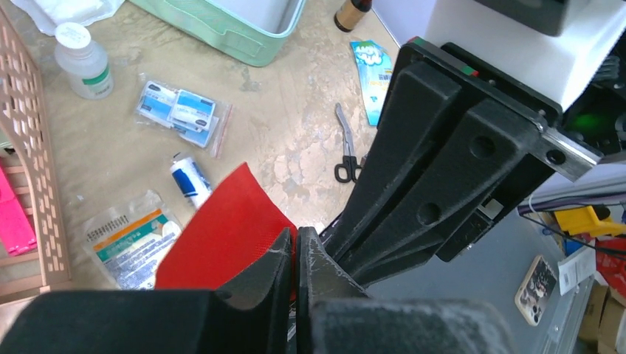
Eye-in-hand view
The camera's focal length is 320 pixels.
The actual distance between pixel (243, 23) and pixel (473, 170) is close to 16 in.
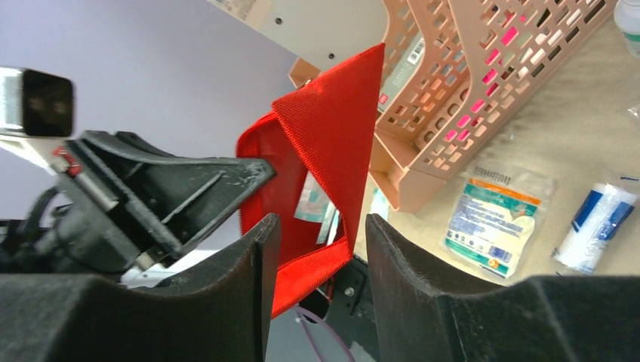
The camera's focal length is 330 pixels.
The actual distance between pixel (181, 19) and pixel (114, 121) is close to 9 in.
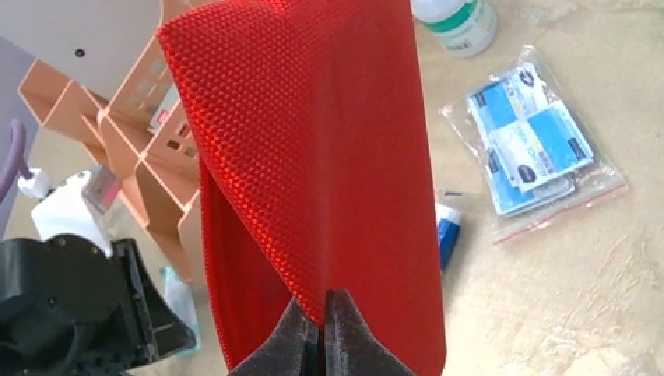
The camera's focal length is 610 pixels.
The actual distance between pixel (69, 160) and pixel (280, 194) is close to 27 in.
